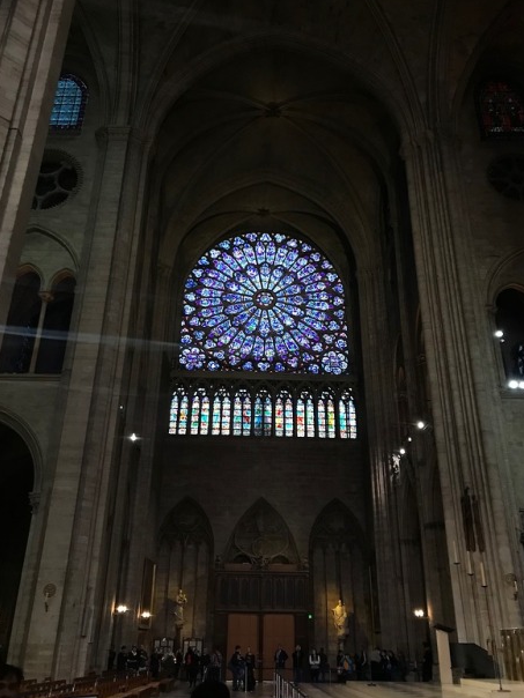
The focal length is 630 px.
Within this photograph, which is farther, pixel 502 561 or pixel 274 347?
pixel 274 347

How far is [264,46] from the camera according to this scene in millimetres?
19889

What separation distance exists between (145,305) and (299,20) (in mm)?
10049

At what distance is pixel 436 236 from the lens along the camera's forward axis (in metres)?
15.9

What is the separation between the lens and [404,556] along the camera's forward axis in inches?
768

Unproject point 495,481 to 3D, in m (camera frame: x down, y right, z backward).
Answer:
(2.73, 4.82, -13.12)

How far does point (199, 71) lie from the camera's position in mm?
19058

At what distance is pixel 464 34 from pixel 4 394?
1562 cm

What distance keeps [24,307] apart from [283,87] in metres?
11.8

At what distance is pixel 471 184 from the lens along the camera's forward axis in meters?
17.5

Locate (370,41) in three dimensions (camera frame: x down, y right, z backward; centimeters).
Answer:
(-925, 326, -1884)

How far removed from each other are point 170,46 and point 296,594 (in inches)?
714

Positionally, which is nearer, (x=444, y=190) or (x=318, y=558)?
(x=444, y=190)

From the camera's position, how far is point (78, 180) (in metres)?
17.4

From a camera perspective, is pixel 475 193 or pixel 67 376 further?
pixel 475 193

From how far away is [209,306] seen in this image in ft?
88.0

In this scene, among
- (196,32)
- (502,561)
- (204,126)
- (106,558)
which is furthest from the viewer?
(204,126)

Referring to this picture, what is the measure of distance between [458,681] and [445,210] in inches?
418

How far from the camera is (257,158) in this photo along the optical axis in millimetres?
25212

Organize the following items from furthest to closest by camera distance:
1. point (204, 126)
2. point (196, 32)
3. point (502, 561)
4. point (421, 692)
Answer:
point (204, 126) > point (196, 32) > point (502, 561) > point (421, 692)

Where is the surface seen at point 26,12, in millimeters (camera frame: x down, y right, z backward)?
(-4574, -3201, -8520)

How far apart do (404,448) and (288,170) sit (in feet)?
40.6

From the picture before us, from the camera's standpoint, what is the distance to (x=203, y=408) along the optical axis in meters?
24.8
